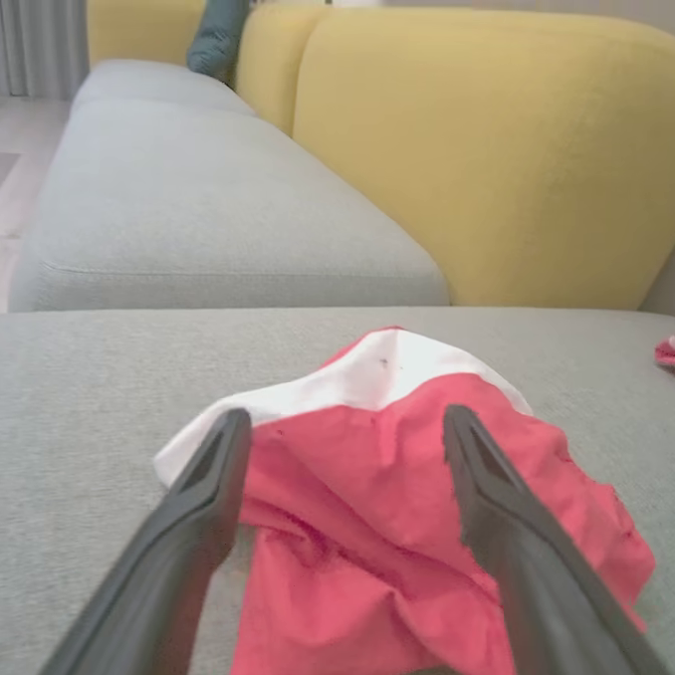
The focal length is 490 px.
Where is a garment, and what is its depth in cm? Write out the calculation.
Pixel: (372, 595)
Opposite edges: (324, 366), (462, 673)
Span in pixels = sqrt((462 - 324)^2 + (673 - 366)^2) = 337 px
True span ≈ 12.0 cm
Distance from the camera = focal length * true span / span in pixels = 490 * 12.0 / 337 = 17.4 cm
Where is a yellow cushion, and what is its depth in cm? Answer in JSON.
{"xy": [519, 125], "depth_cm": 62.3}
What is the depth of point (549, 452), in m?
0.201
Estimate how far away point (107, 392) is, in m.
0.291
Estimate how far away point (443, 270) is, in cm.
77.5
